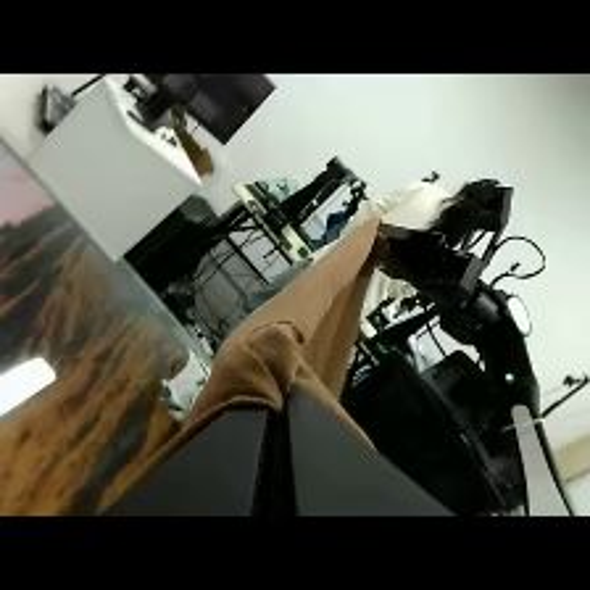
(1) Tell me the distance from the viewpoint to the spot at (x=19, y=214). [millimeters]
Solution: 1051 millimeters
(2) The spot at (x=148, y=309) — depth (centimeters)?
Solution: 121.4 centimeters
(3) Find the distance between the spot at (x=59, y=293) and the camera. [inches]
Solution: 39.0 inches
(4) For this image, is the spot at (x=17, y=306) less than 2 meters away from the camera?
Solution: yes
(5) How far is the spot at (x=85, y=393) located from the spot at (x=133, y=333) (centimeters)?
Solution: 24.0 centimeters
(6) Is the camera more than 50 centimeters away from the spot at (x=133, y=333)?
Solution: yes
